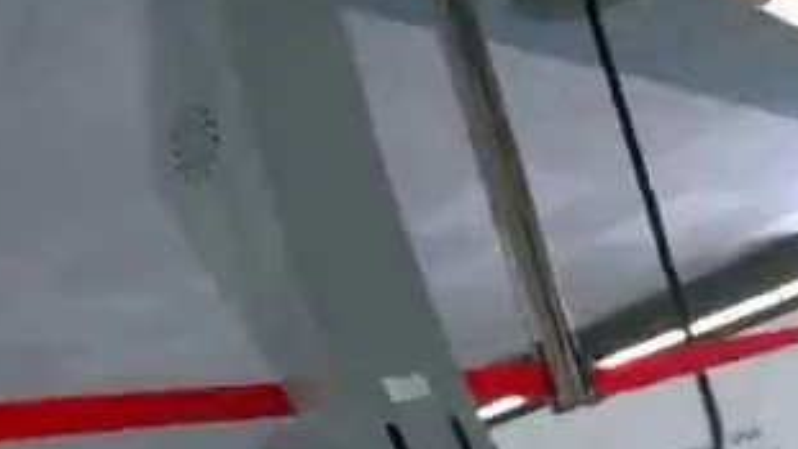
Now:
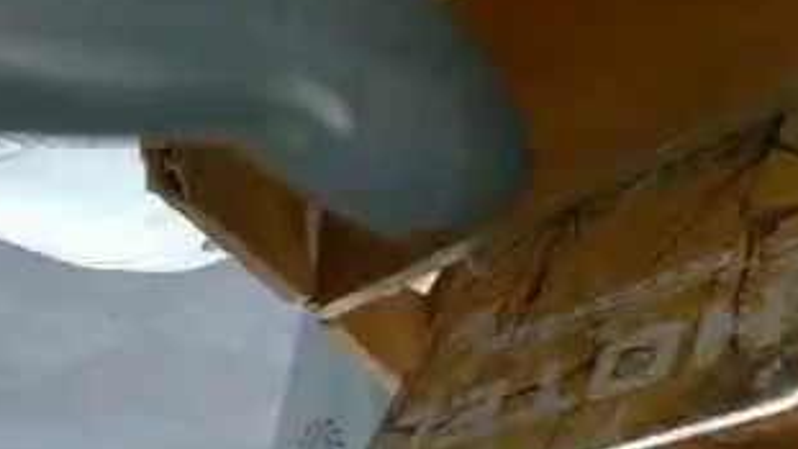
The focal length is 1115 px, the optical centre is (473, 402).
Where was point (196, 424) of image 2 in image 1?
[113, 217]
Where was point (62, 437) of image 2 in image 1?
out of view
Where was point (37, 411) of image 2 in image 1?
out of view
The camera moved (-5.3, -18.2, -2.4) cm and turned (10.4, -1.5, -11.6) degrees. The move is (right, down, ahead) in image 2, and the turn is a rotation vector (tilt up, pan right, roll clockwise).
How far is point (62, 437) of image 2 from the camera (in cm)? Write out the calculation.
Match in image 1: out of view, so can't triangulate
Estimated depth ≈ 295.6 cm
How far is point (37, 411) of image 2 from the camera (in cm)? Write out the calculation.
Match in image 1: out of view, so can't triangulate
Estimated depth ≈ 276.2 cm
